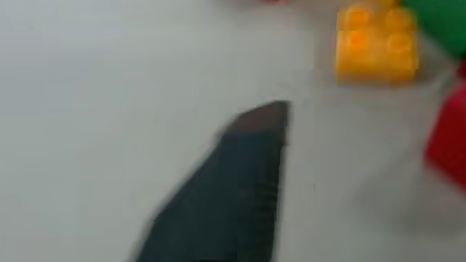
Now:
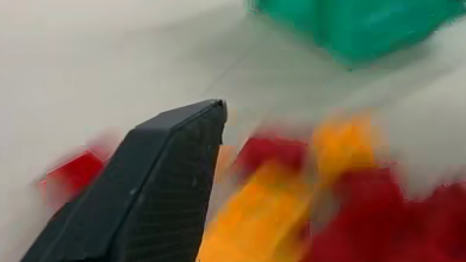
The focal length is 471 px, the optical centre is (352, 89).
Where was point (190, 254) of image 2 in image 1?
on the gripper
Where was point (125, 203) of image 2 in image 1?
on the gripper
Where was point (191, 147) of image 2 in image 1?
on the gripper
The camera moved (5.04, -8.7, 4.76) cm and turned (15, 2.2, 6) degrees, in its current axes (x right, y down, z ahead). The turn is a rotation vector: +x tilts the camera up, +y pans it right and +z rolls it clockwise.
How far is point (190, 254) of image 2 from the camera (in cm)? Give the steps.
In image 1: it moves with the camera, so can't triangulate
Estimated depth ~ 7.9 cm
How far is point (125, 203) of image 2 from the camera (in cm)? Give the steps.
In image 1: it moves with the camera, so can't triangulate
Estimated depth ~ 6.1 cm
